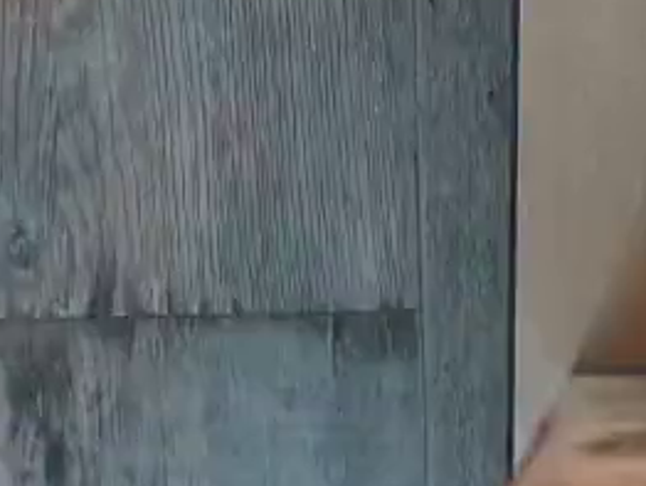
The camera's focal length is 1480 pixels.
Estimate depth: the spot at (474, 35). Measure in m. 0.376
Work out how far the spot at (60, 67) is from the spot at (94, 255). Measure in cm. 4.8
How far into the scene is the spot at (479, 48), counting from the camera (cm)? 37.6
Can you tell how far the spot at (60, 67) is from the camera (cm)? 39.1
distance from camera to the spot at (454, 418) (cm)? 37.1
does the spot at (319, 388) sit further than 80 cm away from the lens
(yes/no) no
